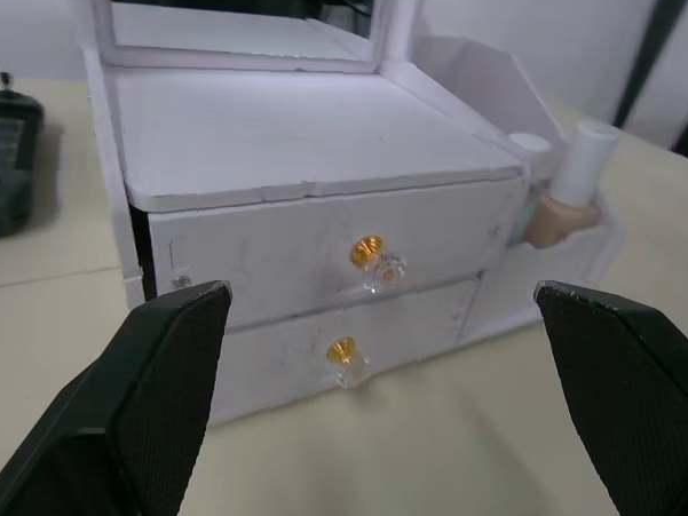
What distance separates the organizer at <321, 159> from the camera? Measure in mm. Approx. 170 mm.
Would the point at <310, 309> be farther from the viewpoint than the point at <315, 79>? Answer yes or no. No.
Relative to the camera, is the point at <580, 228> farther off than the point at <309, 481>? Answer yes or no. Yes.
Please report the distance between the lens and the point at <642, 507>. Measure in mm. Approx. 67 mm.
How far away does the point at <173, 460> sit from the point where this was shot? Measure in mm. Approx. 69 mm.
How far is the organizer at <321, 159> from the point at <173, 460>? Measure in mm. Approx. 123 mm.
